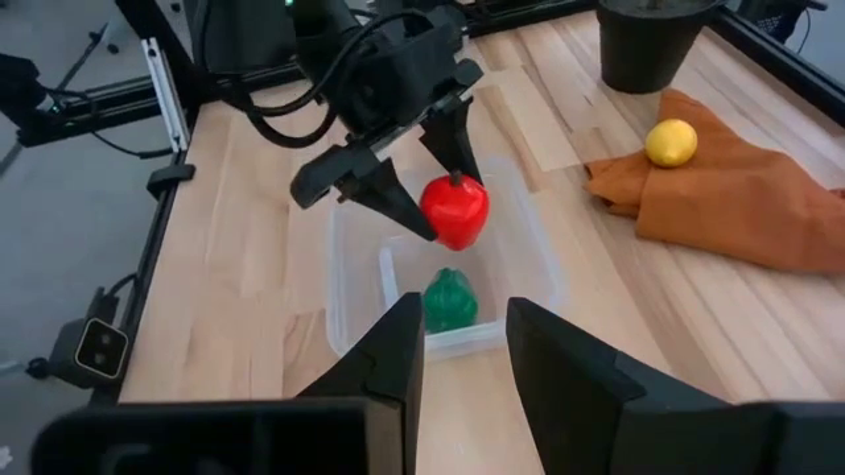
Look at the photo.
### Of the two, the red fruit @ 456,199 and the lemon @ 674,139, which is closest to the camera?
The red fruit.

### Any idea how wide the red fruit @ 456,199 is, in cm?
Approx. 4.8 centimetres.

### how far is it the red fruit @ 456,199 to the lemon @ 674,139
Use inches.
Approx. 9.2 inches.

